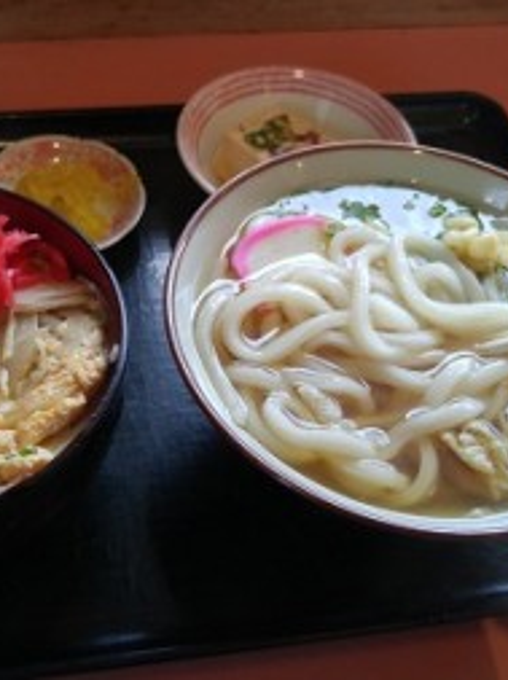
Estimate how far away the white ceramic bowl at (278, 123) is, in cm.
49.3
